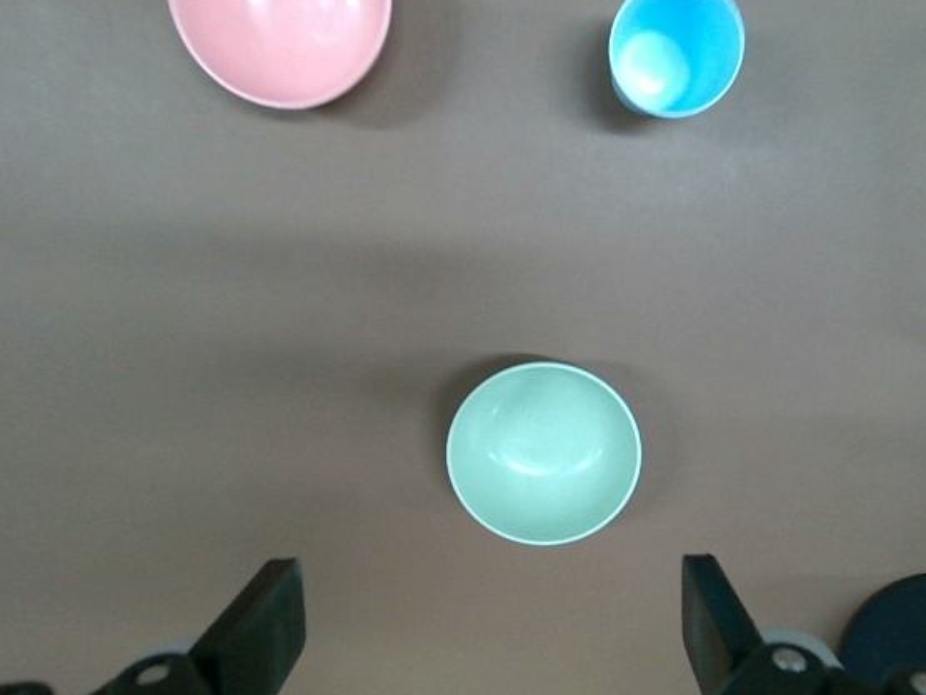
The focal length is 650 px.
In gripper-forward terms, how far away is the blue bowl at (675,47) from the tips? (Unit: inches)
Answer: About 11.7 in.
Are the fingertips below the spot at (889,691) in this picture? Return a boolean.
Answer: False.
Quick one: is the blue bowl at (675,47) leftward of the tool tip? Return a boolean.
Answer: False
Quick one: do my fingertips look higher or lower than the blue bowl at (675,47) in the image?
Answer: Lower.
